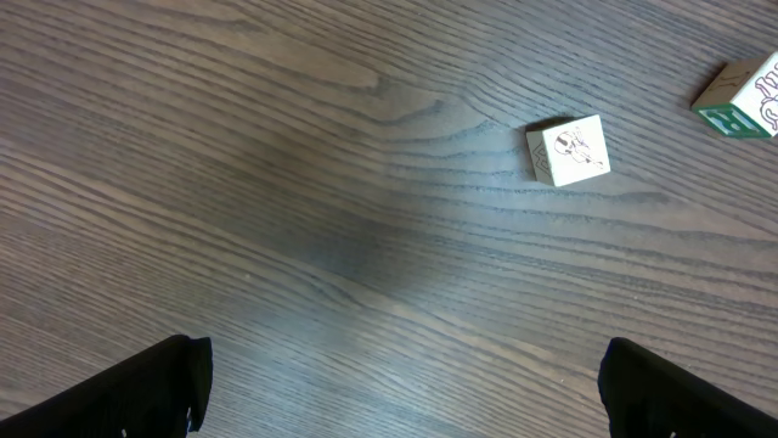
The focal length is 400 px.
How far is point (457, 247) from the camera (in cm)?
24.5
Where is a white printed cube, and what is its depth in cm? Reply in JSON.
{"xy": [568, 151], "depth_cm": 20.3}
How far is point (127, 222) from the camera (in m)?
0.248
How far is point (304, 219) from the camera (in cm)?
24.4
